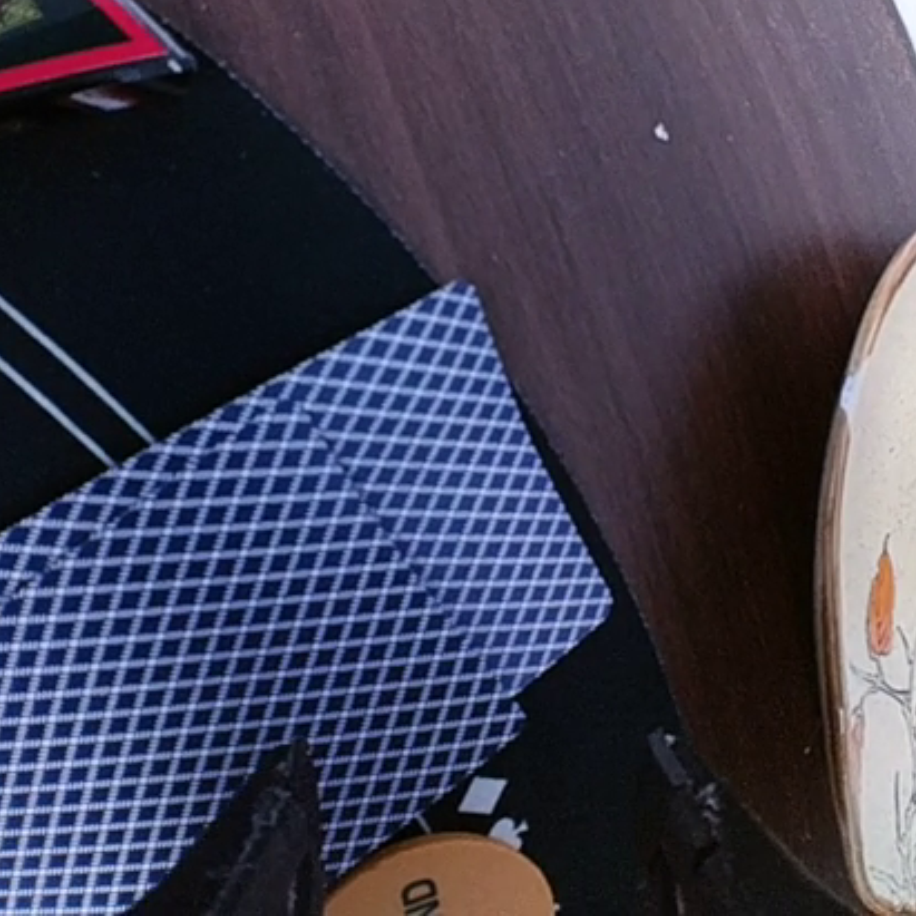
Verify: TCP axis passes within 2 cm of the card at column 246, row 616.
(A) No
(B) Yes
(A)
